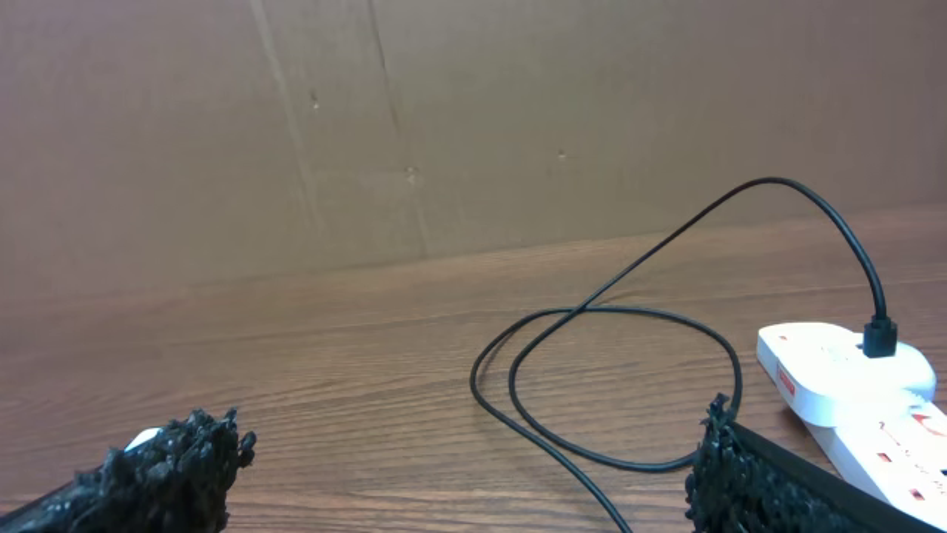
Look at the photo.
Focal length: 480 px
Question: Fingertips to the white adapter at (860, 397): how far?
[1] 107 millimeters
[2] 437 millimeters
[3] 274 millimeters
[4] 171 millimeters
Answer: [3] 274 millimeters

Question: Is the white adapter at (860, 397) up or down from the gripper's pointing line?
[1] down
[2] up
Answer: [1] down

